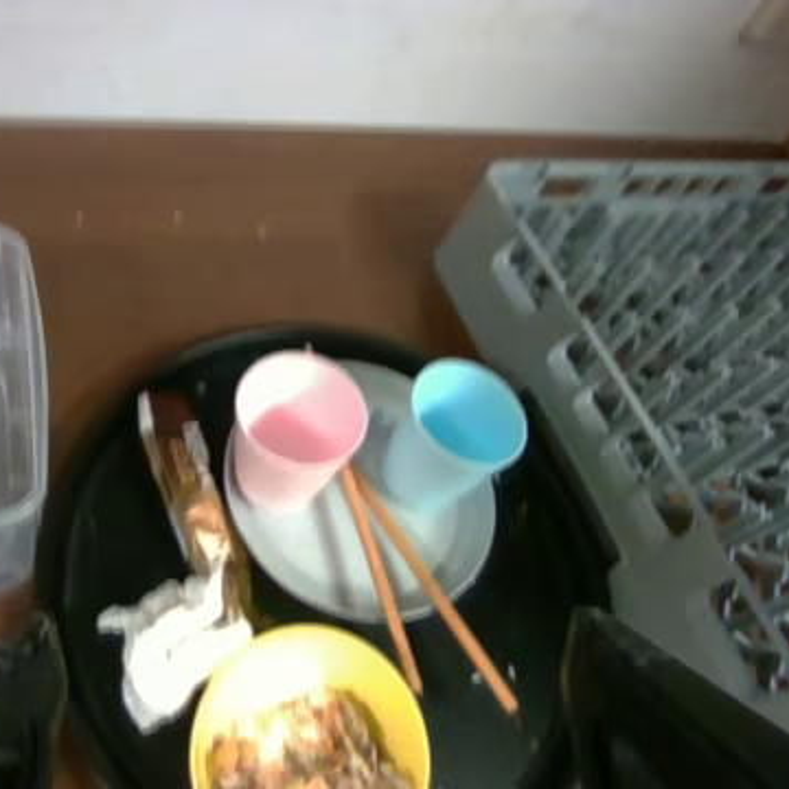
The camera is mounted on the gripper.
The left/right gap between the gripper fingers and the bowl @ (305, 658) measures 8 mm to the left.
Moving straight along its axis, the tool tip reaches the level of the small pink cup @ (301, 404) after 324 mm.
Measured at the fingertips, my distance to the blue cup @ (461, 428) is 392 mm.
To center on the small pink cup @ (301, 404), the arm must translate left.
In image space, the end effector points at the bowl after moving down.
